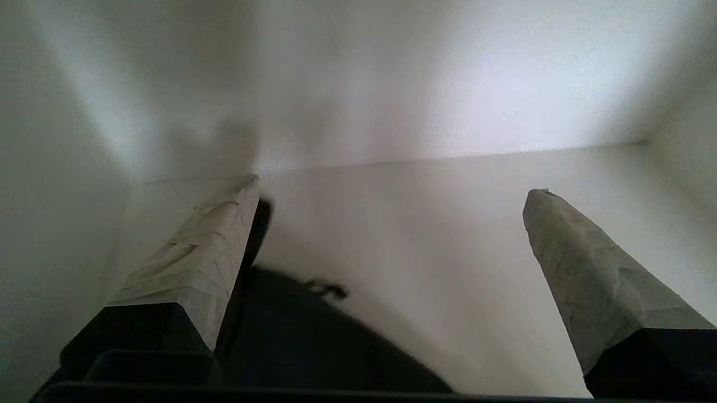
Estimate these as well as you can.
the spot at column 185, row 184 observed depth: 38.1 centimetres
